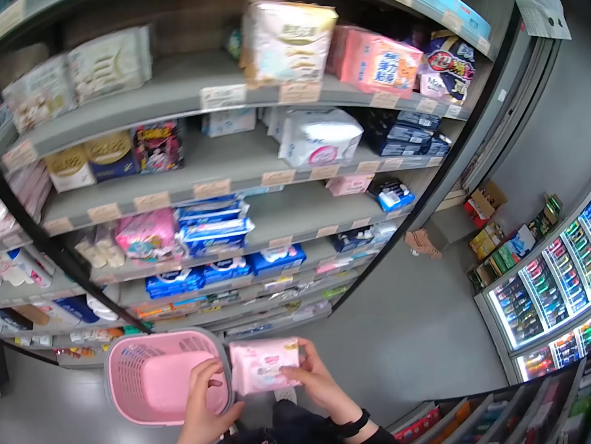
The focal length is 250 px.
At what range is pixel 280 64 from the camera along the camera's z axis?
247 mm

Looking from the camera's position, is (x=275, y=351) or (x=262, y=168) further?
(x=262, y=168)

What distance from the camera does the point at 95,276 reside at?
1.339 feet

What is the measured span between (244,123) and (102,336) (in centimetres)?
93.7

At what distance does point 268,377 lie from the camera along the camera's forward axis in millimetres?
322

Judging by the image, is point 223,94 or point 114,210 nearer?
point 223,94

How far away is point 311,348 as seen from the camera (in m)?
0.404

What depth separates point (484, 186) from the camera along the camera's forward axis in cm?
202.2

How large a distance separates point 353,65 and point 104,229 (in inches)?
21.58

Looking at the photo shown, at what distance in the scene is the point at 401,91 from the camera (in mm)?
340

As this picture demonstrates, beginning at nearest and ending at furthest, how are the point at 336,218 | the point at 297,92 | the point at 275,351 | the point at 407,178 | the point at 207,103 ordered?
the point at 207,103, the point at 297,92, the point at 275,351, the point at 336,218, the point at 407,178

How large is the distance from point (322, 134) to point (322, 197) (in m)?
0.328

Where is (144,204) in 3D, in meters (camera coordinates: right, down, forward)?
(-0.228, -0.027, 0.326)

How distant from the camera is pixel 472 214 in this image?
2020 millimetres

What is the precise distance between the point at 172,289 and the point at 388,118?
2.103 feet

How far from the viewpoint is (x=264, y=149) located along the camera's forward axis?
0.445m

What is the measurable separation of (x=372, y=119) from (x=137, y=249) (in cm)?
55.0

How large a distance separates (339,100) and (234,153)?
22.2cm

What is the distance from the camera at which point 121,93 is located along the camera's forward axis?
25.8cm

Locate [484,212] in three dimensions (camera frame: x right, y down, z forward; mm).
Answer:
(1776, -97, 1832)

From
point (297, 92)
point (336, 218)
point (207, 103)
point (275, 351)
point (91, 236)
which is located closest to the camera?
point (207, 103)

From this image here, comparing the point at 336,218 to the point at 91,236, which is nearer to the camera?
the point at 91,236

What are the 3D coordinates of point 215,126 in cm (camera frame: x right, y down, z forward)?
(-15.0, -18.3, 43.2)
